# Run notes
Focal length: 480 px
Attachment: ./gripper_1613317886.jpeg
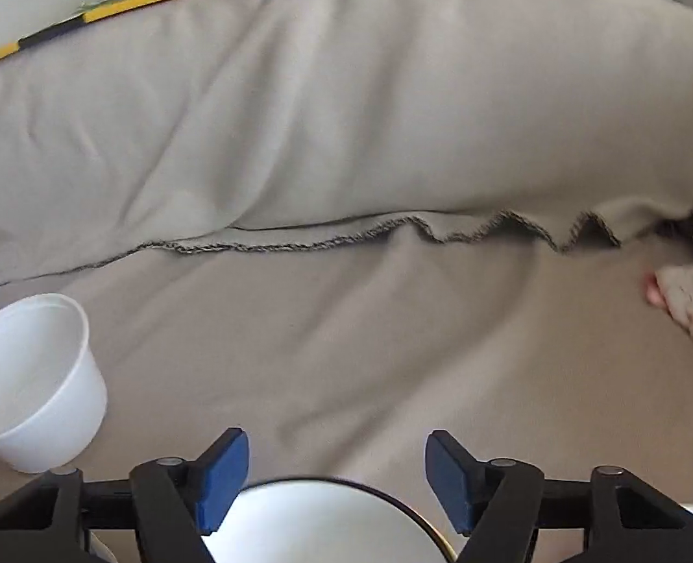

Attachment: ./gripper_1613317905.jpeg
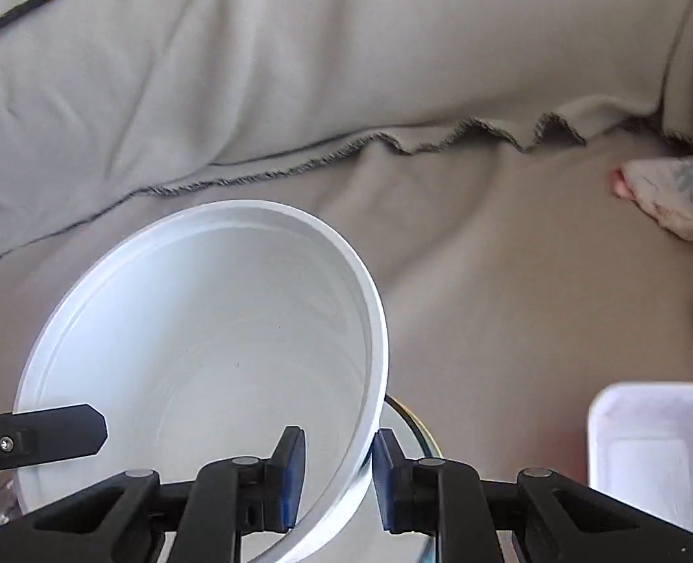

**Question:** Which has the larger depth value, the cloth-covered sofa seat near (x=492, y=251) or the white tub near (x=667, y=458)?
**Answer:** the cloth-covered sofa seat

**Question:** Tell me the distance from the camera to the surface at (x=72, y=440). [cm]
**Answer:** 14.6cm

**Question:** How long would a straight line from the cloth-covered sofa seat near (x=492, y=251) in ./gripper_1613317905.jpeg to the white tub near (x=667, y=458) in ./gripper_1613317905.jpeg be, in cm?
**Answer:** 21.6cm

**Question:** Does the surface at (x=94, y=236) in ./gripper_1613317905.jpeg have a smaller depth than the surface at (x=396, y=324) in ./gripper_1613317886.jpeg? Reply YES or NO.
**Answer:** NO

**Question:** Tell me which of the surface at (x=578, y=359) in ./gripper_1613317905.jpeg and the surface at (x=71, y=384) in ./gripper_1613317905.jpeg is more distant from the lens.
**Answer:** the surface at (x=578, y=359) in ./gripper_1613317905.jpeg

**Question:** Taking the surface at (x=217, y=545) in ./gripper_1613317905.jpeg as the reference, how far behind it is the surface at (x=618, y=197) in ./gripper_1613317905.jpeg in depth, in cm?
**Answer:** 35.7cm

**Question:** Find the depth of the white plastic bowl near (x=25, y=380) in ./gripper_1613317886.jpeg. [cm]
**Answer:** 34.5cm

